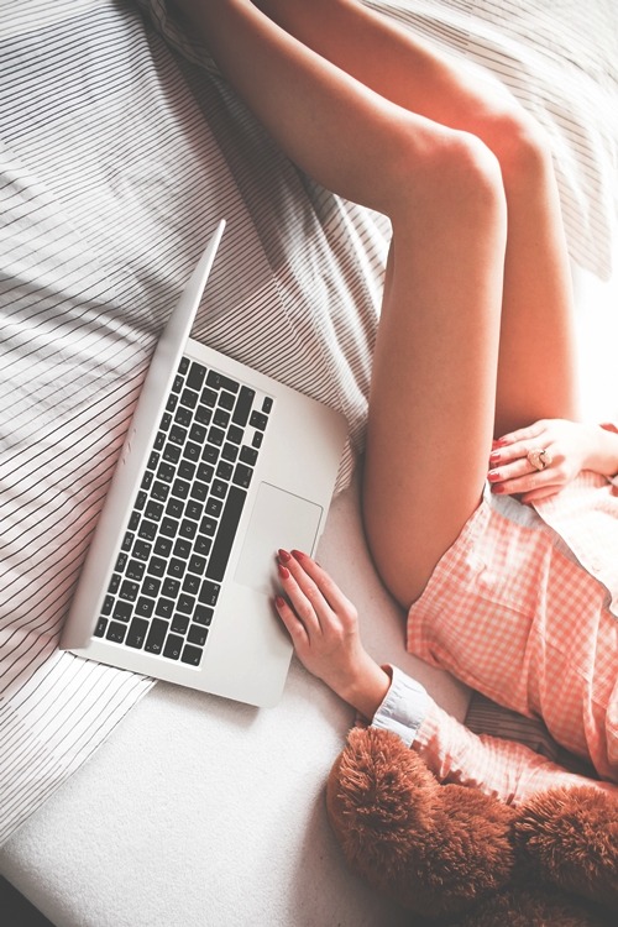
What's the real length of the laptop keyboard, longest dimension? (Unit: mm) -> 256
In this picture, how far from the camera is the laptop at 205,519? (Unit: mm) -> 940
What's the range from the camera to the white shirt cuff at 402,707? (Unit: mm) -> 985
Where along the depth axis is the laptop keyboard, counting from the camera? (Unit: mm) -> 925
